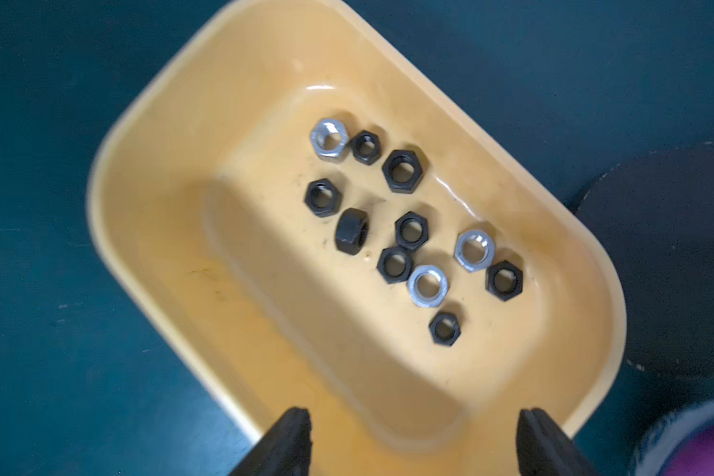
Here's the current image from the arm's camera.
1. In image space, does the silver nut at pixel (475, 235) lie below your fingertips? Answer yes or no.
no
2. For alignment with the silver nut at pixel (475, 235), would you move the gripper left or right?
right
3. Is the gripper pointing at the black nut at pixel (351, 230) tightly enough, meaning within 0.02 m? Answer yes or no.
no
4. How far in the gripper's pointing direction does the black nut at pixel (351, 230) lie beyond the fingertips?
11.0 cm
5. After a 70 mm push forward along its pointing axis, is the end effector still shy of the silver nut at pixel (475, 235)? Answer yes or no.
yes
